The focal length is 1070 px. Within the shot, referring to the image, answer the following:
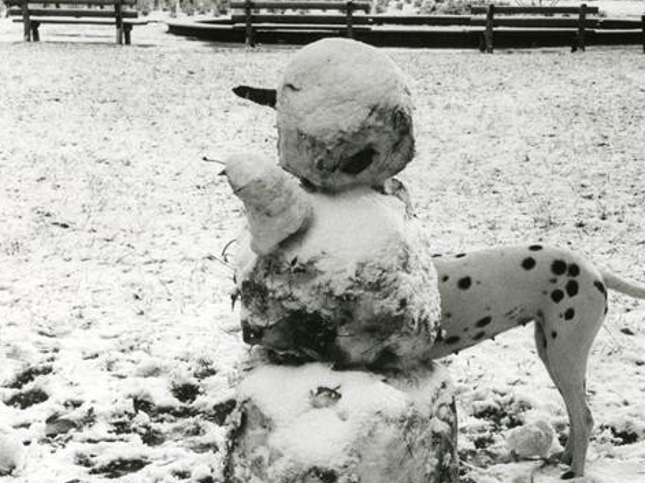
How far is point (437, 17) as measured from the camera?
19865mm

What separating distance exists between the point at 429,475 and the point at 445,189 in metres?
6.09

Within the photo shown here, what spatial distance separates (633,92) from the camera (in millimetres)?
13679

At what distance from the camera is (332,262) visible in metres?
3.92

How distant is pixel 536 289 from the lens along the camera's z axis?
471 centimetres

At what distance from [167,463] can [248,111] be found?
8.06 m

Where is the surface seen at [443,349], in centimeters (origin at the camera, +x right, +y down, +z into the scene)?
(53, 48, 472)

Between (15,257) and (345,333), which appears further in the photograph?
(15,257)

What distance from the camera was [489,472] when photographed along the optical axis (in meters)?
4.97

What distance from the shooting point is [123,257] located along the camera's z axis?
815 cm

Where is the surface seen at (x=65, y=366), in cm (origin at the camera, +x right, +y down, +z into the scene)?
(-147, 71, 626)

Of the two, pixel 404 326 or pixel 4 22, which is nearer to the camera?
pixel 404 326

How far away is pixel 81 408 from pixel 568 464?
252cm

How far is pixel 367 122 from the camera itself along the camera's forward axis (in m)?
3.99

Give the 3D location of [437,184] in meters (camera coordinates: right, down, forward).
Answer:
(1.09, -0.55, 10.14)

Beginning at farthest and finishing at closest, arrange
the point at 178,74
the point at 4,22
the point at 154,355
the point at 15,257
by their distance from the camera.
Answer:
the point at 4,22 → the point at 178,74 → the point at 15,257 → the point at 154,355

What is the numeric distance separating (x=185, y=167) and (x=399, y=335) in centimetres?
674

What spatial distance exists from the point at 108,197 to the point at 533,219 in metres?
3.69

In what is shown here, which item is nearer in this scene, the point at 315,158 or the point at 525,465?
the point at 315,158

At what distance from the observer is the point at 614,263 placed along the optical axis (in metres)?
7.98

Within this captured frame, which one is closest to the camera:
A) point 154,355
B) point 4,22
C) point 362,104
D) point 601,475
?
point 362,104

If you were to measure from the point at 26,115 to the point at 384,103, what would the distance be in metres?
8.91

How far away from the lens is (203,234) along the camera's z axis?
875 centimetres
